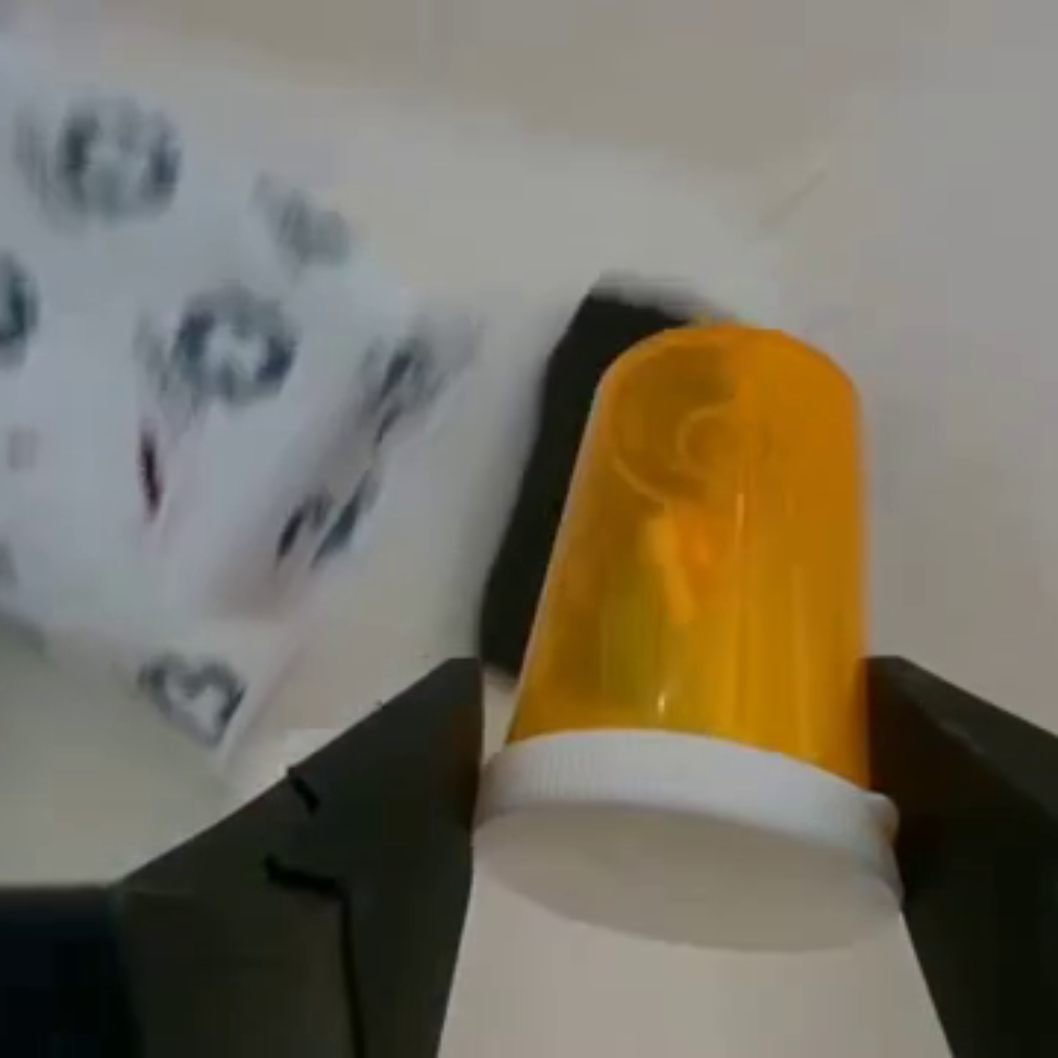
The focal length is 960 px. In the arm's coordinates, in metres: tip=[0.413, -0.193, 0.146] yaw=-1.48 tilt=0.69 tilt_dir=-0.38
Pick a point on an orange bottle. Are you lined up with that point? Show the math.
Orange bottle: pixel (695, 565)
Spot straight below the gripper: (666, 693)
Error right in the picture ≈ -0.006 m, ignoring height (the point only appears right of the landing spot because of the viewpoint)
Error up in the picture ≈ 0.011 m
Picture right, in the arm's axes = (cos(yaw), sin(yaw)) = (cos(-1.48), sin(-1.48)) = (0.091, -0.996)
Picture up, in the arm's axes = (-sin(yaw), cos(yaw)) = (0.996, 0.091)
Move = error right * picture right + error up * picture up = -0.006 * (0.091, -0.996) + 0.011 * (0.996, 0.091) = (0.010, 0.007) m
Target = tip + move = (0.413, -0.193) + (0.010, 0.007) = (0.423, -0.186) m
Length of the move = sqrt(0.010^2 + 0.007^2) = 0.012 m
Lined up (within 0.02 m)? 0.012 < 0.02, so yes
